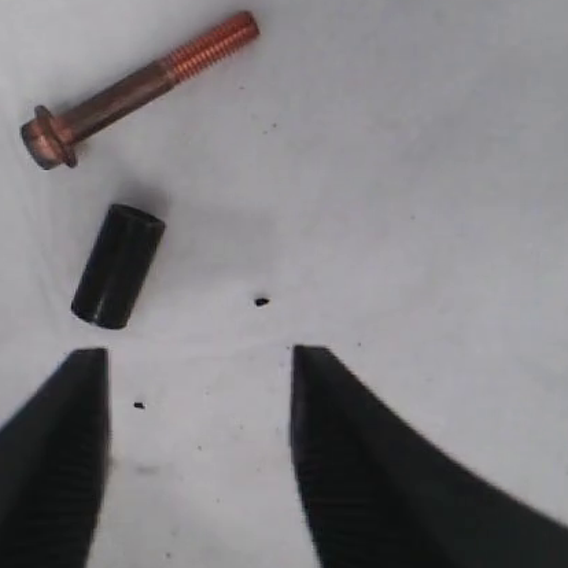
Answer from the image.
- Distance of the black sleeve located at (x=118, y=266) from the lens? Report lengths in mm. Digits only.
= 202
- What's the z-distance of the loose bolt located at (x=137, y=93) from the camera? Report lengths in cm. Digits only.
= 20.0
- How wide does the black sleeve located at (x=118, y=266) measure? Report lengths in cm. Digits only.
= 1.8
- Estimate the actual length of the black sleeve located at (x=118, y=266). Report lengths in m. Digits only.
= 0.037
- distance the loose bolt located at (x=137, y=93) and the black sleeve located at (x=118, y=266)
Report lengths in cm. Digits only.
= 5.2
